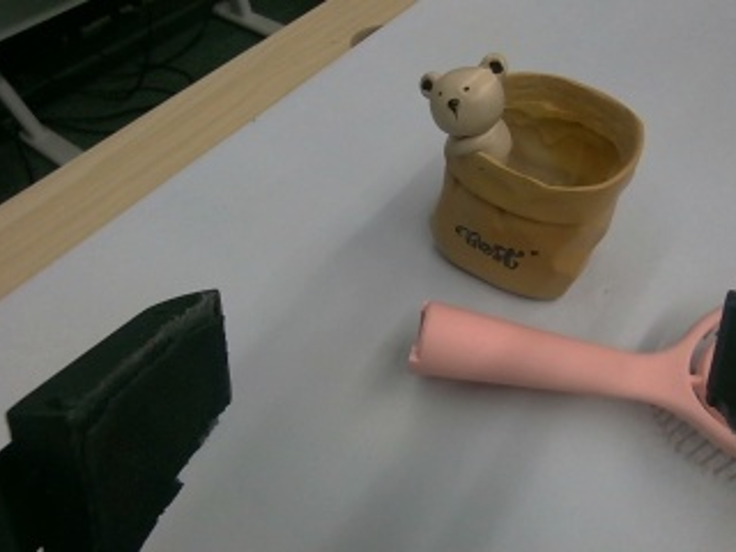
> Is the tan cup at pixel column 523, row 215's width bigger than 3 centimetres? Answer yes or no.
Yes
> Guess the length of the tan cup at pixel column 523, row 215.
Around 9.5 centimetres
> Report the depth value at the tan cup at pixel column 523, row 215.
Around 19.7 centimetres
